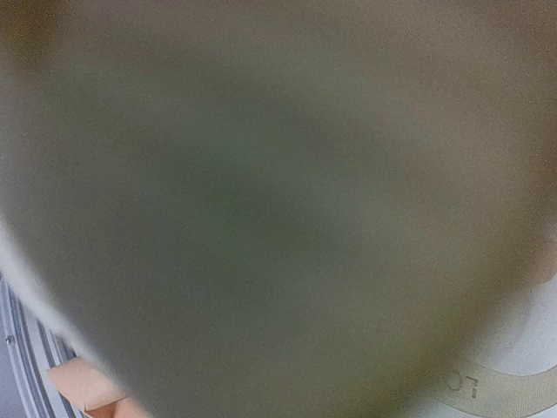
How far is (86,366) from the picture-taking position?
12.0 cm

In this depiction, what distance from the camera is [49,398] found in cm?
17.8

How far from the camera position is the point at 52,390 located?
7.11 inches

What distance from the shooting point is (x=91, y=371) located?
0.118 metres

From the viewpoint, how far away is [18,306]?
0.230 m

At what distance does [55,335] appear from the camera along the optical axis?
0.677 ft

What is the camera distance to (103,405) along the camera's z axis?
0.376 ft
